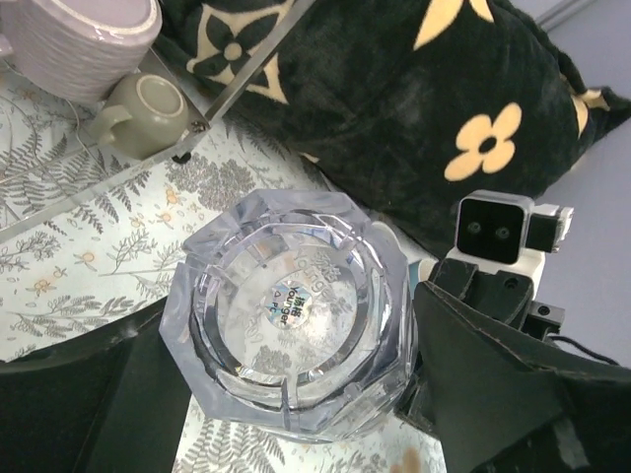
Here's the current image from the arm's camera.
- end effector lateral offset to the cup near (143, 117): left: 5.4 inches
- the lilac mug near (73, 46) z-depth: 10.5 inches
- sideways alignment to the lilac mug near (73, 46): left: 6.6 inches
